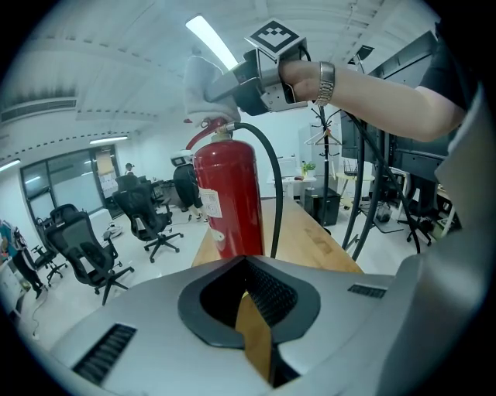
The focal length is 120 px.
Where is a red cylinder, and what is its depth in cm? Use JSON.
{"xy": [226, 164], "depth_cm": 18.2}
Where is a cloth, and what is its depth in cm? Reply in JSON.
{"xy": [194, 98], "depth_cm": 17.0}
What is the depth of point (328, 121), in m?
1.00
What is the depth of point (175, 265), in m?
1.24
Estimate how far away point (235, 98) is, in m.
0.19
